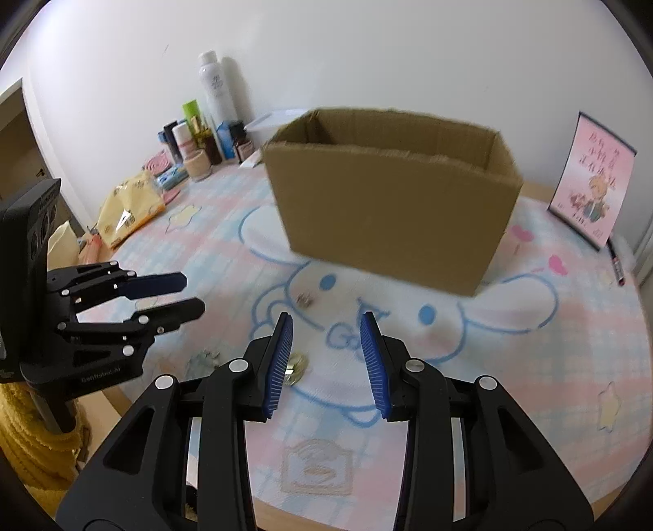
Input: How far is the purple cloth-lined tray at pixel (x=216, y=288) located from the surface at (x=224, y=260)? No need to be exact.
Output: Purple cloth-lined tray not found.
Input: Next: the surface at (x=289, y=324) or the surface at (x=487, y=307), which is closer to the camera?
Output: The surface at (x=289, y=324).
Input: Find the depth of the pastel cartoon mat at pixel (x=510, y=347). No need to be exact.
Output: About 15 centimeters.
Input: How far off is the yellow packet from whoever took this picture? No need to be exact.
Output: About 32 centimeters.
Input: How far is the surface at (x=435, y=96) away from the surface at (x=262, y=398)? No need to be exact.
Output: About 42 centimeters.
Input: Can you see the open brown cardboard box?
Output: Yes.
